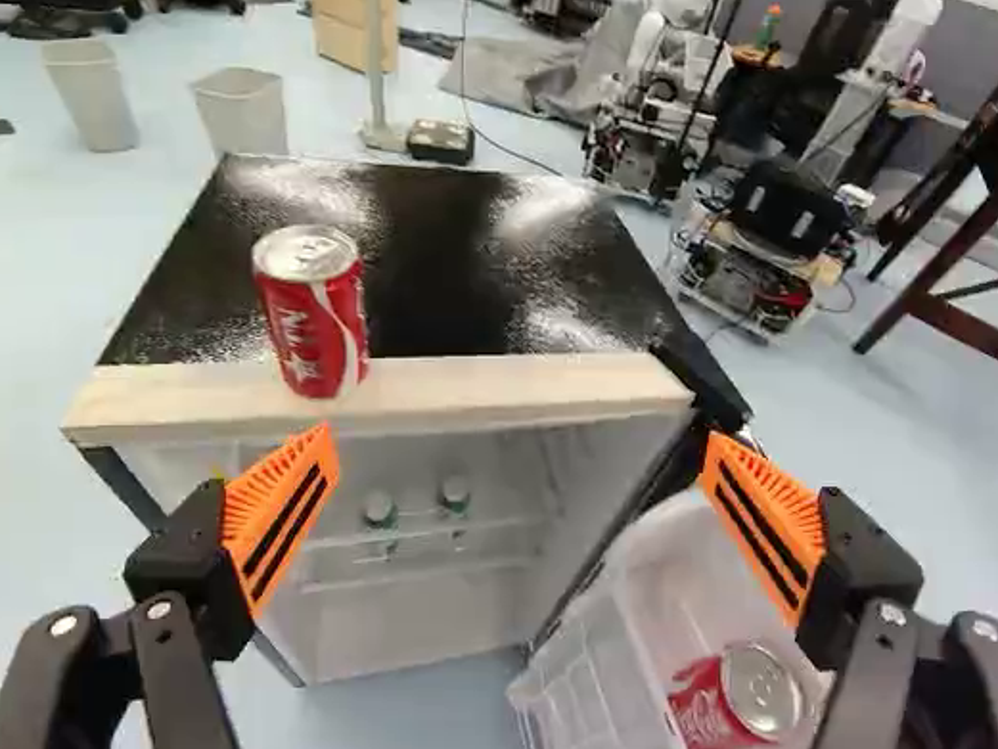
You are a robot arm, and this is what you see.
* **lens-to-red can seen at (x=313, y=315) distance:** 27.0 centimetres
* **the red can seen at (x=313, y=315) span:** 11.4 centimetres
